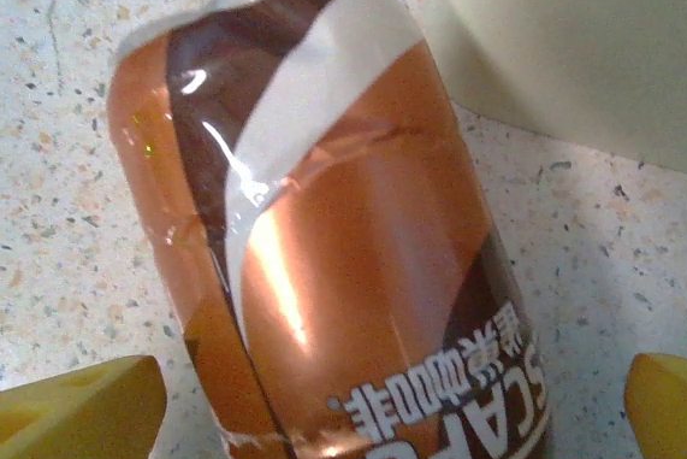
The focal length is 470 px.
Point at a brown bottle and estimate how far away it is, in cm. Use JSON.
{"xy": [337, 272], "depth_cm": 6.0}
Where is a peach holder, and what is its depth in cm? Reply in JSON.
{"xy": [602, 30], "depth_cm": 8.5}
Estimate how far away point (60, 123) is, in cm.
12.2
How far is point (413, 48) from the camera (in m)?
0.072
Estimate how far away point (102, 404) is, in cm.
7.5
